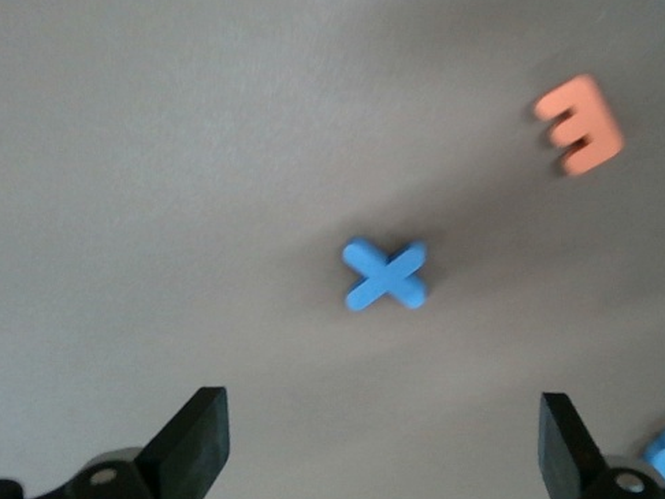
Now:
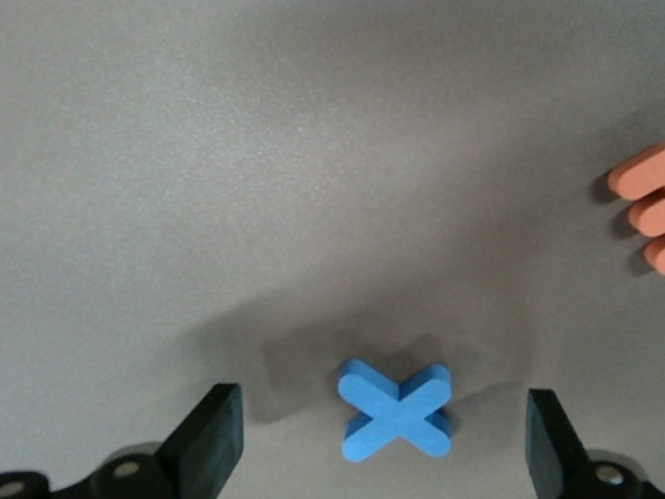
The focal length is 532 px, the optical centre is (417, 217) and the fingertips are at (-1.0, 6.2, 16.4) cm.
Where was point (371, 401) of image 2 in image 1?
[367, 266]
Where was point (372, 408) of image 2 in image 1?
[368, 270]
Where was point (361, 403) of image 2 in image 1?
[360, 267]
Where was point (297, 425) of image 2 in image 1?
[314, 286]
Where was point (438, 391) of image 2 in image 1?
[415, 259]
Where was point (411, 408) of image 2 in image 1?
[395, 270]
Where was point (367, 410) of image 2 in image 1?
[364, 272]
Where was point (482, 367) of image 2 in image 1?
[448, 242]
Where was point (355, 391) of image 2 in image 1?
[355, 259]
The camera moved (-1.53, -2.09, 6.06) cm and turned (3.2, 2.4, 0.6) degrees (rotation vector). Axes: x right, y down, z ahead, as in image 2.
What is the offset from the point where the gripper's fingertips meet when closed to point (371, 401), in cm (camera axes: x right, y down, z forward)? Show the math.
Match in image 1: (367, 266)
Lens distortion: small
Without the rotation = (367, 266) rotated by (-3.2, -2.4, -0.6) degrees = (345, 297)
Disparity in y = 297 - 401 = -104 px
Pixels from centre = 297 - 217 = 80 px
Depth = (focal length * move down - pixels from centre * move ahead) / disparity = (532 * (-2.09) - 80 * 6.06) / (-104) = (-1111.88 - 484.8) / (-104) = -1596.68 / (-104) = 15.4 cm
Right of the camera = (x - centre x) * depth / focal length = (371 - 417) * 15.4 / 532 = -1.3 cm
Down from the camera = (y - centre y) * depth / focal length = (401 - 217) * 15.4 / 532 = 5.3 cm
From the fingertips = (right, down, depth) - fingertips = (-1.3, 5.3, 15.4) - (-1.0, 6.2, 16.4) = (-0.3, -0.9, -1.0) cm
Between the fingers? yes
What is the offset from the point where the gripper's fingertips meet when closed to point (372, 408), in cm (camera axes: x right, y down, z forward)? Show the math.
Match in image 1: (368, 270)
Lens distortion: small
Without the rotation = (368, 270) rotated by (-3.2, -2.4, -0.6) degrees = (346, 301)
Disparity in y = 301 - 408 = -107 px
Pixels from centre = 301 - 217 = 84 px
Depth = (focal length * move down - pixels from centre * move ahead) / disparity = (532 * (-2.09) - 84 * 6.06) / (-107) = (-1111.88 - 509.04) / (-107) = -1620.92 / (-107) = 15.1 cm
Right of the camera = (x - centre x) * depth / focal length = (372 - 417) * 15.1 / 532 = -1.3 cm
Down from the camera = (y - centre y) * depth / focal length = (408 - 217) * 15.1 / 532 = 5.4 cm
From the fingertips = (right, down, depth) - fingertips = (-1.3, 5.4, 15.1) - (-1.0, 6.2, 16.4) = (-0.3, -0.8, -1.3) cm
Between the fingers? yes
